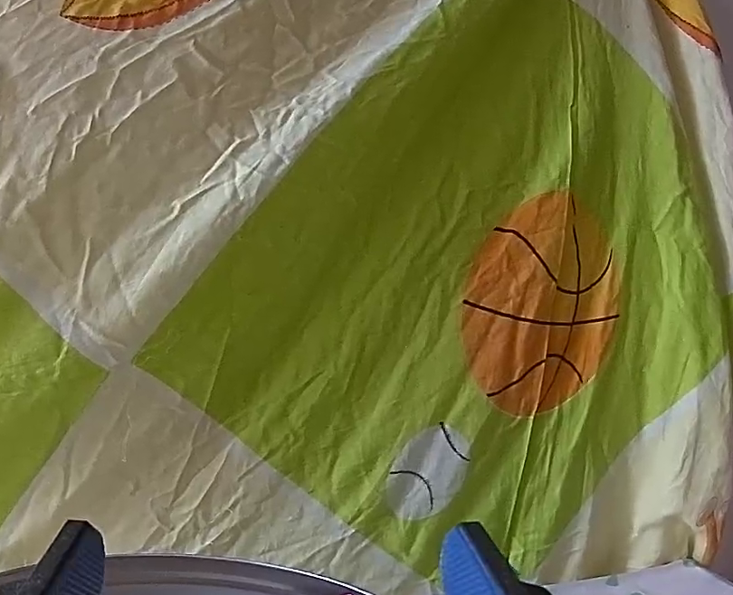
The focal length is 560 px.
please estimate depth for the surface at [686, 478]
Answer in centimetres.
Around 38.7 centimetres.

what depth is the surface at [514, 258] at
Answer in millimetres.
The surface at [514, 258] sits about 392 millimetres away.

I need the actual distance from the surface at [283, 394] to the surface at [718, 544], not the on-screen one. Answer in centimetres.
About 41.2 centimetres, straight-line.

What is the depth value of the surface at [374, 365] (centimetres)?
I'd estimate 37.6 centimetres.

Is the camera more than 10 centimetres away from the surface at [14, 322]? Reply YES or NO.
YES.

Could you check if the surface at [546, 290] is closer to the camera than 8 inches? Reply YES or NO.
NO.

